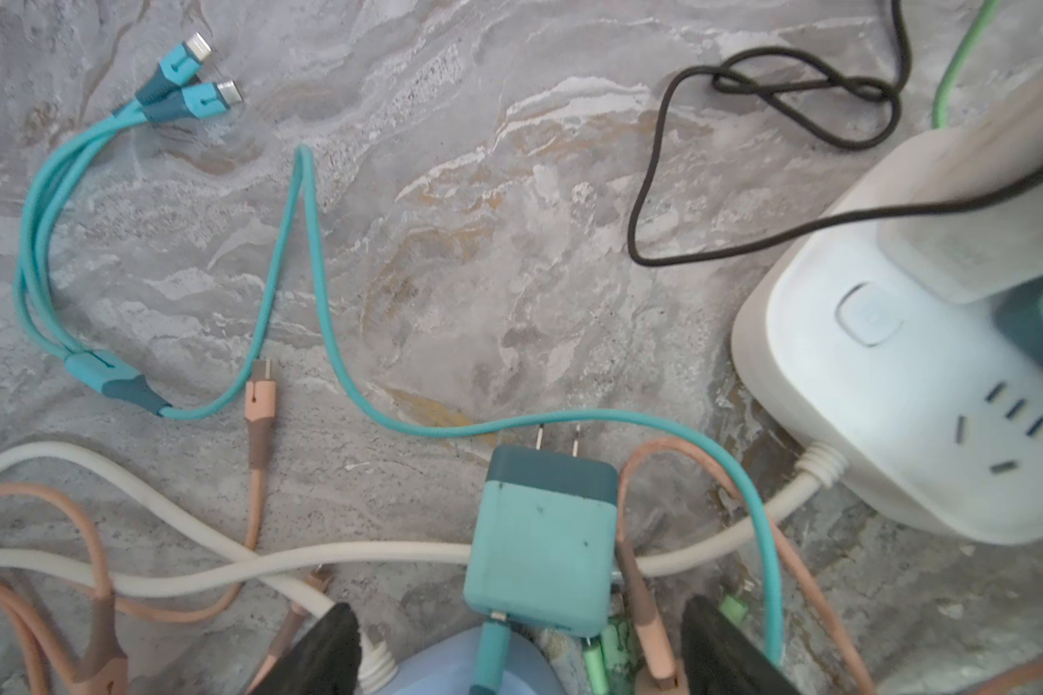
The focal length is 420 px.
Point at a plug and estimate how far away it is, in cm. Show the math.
Location: (184, 58)
Opposite edges: (141, 104), (205, 40)
Size in pixels = √((205 - 141)² + (104 - 40)²) = 91 px
Real size ≈ 3.9 cm
Depth = focal length × real size / size in pixels = 420 × 3.9 / 91 = 18.0 cm
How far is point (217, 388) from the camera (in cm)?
17.1
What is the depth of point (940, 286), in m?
0.116
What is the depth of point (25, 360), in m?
0.181
